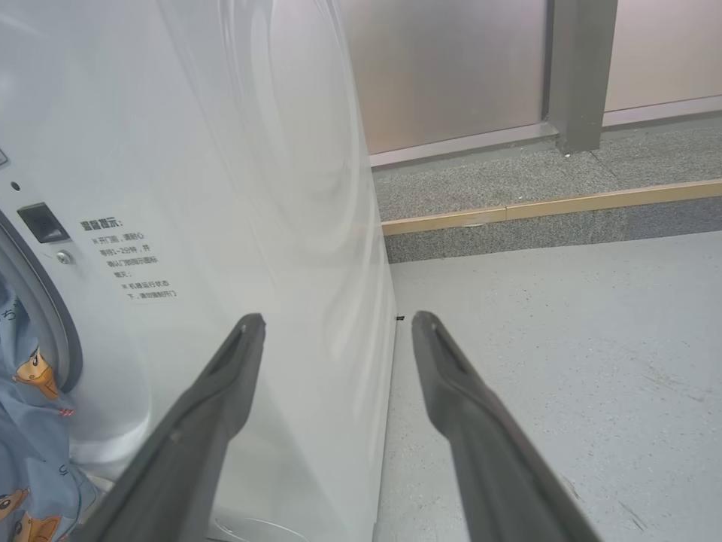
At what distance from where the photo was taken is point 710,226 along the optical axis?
2.633 ft

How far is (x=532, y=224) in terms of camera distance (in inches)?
33.67

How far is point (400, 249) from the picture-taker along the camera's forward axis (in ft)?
3.03

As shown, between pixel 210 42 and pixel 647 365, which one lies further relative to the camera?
pixel 647 365

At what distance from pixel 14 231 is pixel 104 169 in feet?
0.39

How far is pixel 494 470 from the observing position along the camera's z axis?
7.0 centimetres

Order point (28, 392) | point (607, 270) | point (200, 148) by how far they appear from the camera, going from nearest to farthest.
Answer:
point (200, 148) < point (28, 392) < point (607, 270)

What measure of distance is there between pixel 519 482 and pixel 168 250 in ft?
0.54

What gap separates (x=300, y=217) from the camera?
0.29m

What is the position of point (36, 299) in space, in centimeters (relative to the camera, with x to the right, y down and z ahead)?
(-22.1, 1.9, 23.4)

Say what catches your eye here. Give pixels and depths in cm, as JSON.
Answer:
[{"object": "grey floor", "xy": [611, 362], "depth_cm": 61.2}, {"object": "washer", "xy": [221, 187], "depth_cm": 19.3}, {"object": "pillar", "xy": [574, 74], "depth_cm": 88.1}]

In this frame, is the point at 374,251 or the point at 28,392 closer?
the point at 28,392

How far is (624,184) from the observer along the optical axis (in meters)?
0.82

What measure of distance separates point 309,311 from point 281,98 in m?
0.17

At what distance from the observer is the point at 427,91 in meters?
1.05

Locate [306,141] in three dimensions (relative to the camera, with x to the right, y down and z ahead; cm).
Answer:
(-4.8, -11.2, 31.8)

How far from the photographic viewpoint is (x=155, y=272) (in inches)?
7.07

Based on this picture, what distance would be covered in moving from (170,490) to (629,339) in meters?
0.76
